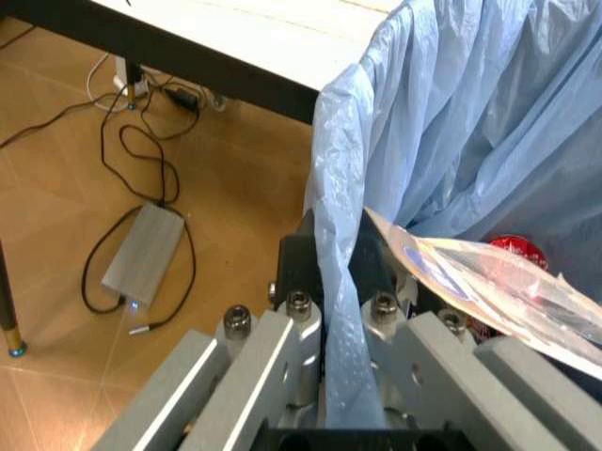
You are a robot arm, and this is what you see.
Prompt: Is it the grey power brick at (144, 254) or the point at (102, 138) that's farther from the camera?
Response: The point at (102, 138)

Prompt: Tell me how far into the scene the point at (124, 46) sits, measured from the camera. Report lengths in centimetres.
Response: ~29.0 centimetres

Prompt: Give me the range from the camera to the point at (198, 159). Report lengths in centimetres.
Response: ~118.8 centimetres

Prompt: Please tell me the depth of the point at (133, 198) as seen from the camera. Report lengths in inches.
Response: ~40.2 inches

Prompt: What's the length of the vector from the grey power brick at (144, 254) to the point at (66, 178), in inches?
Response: ~13.3 inches

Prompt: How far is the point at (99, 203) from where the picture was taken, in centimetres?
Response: ~97.5 centimetres

